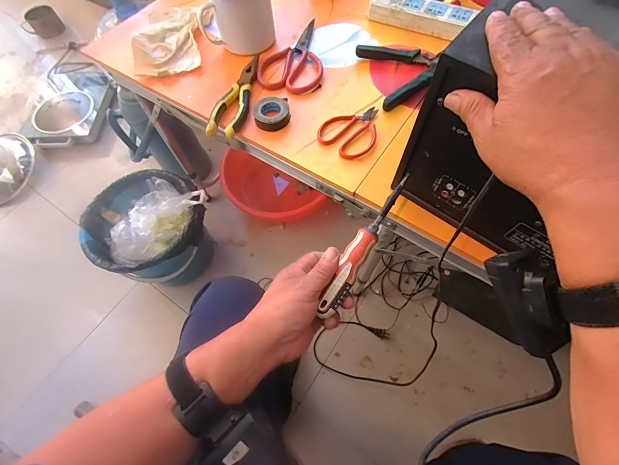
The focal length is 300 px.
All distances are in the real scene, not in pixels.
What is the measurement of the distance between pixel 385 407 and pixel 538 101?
2.480 feet

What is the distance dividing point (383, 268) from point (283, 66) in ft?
2.033

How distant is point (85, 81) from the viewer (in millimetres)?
1361

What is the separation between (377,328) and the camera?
84.0 centimetres

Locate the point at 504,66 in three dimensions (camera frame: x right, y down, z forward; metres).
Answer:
(0.132, -0.112, 0.206)

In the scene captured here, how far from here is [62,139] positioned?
1.150 m

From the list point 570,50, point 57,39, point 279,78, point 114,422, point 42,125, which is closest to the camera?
point 570,50

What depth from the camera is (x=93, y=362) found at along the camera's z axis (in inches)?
35.19

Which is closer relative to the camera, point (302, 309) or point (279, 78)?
point (302, 309)

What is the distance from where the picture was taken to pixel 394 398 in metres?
0.749

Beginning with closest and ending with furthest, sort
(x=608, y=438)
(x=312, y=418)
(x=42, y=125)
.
(x=608, y=438) → (x=312, y=418) → (x=42, y=125)

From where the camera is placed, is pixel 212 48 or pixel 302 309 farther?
pixel 212 48

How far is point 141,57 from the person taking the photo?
0.511 metres

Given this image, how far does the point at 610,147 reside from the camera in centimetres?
16.6

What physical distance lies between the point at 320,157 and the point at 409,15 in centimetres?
32.1

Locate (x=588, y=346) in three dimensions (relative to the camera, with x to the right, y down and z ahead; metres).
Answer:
(0.150, 0.061, 0.164)

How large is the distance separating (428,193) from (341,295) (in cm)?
16.4

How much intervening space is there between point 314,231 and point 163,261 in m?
0.457

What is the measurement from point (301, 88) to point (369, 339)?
0.644m

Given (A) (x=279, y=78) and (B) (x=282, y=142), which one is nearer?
(B) (x=282, y=142)

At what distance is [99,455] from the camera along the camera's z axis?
0.823ft

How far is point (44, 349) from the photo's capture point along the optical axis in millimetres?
914

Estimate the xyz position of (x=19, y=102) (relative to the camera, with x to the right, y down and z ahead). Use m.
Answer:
(-1.263, -0.567, 1.325)
